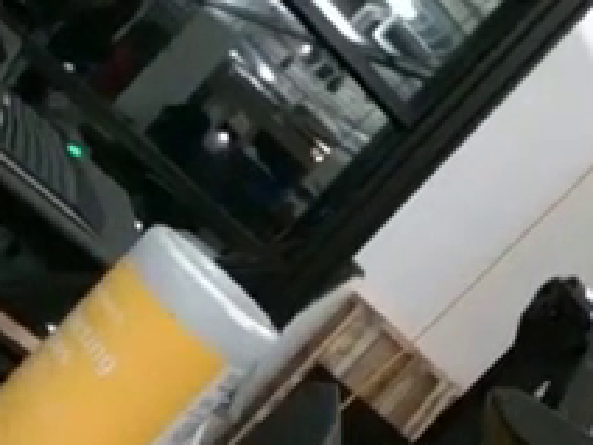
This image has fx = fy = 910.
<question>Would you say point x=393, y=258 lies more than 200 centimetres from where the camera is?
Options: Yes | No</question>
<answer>Yes</answer>
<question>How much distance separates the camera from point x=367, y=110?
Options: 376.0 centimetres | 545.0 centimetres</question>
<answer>376.0 centimetres</answer>
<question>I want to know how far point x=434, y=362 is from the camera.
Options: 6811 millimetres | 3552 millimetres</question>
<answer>3552 millimetres</answer>
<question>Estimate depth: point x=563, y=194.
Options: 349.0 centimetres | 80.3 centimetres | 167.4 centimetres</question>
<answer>349.0 centimetres</answer>
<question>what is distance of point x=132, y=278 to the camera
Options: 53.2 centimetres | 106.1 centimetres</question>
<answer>53.2 centimetres</answer>
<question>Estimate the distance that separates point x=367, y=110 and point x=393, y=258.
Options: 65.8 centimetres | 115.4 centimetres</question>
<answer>65.8 centimetres</answer>
